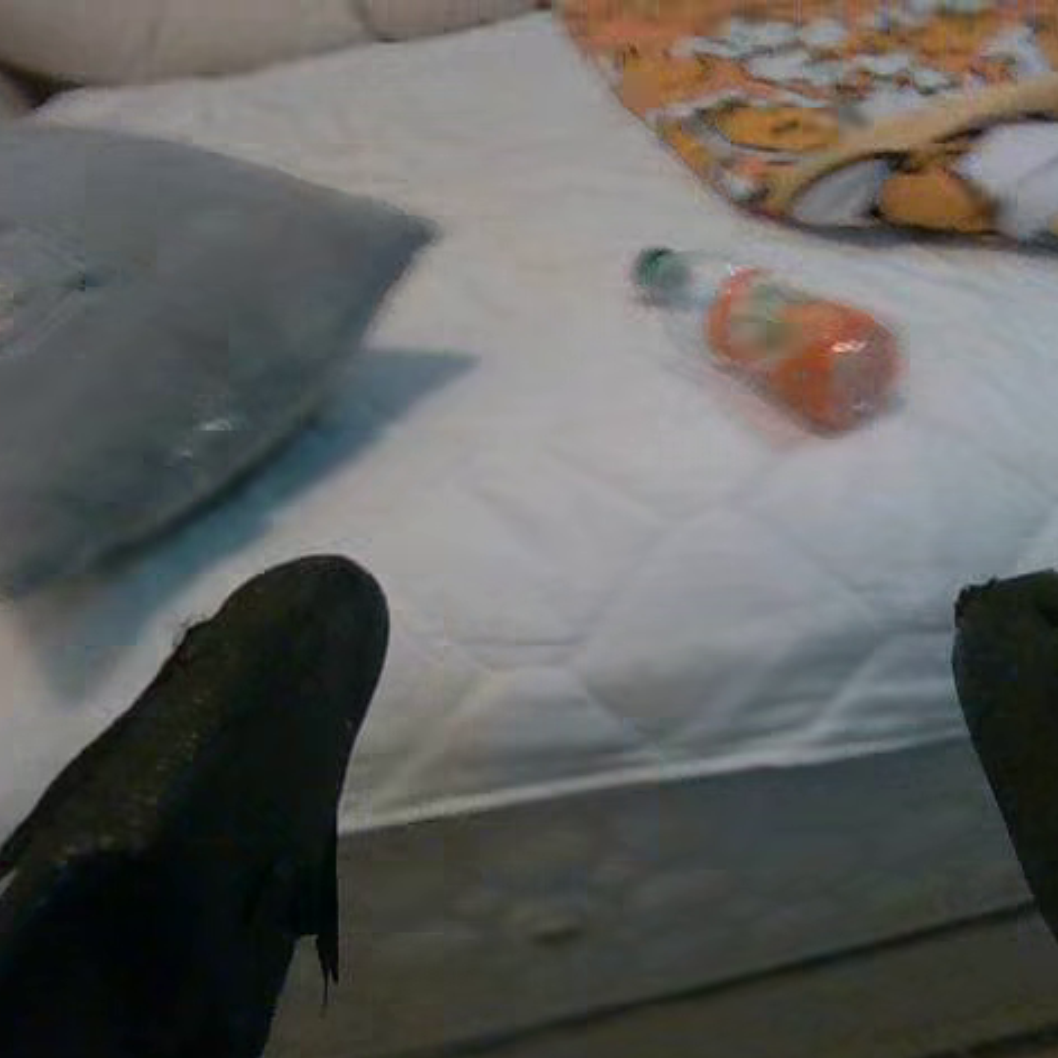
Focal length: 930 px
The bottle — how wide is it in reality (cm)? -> 5.7
